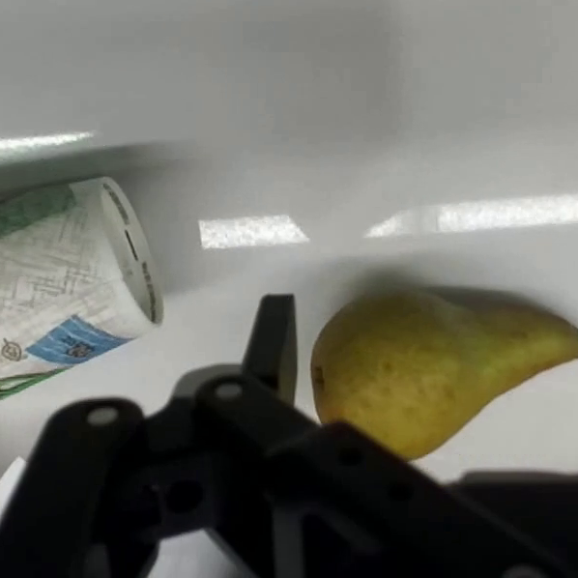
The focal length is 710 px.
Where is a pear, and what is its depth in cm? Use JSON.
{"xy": [408, 366], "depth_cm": 25.3}
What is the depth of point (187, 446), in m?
0.111
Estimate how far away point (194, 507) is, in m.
0.115
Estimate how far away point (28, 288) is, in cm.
23.5
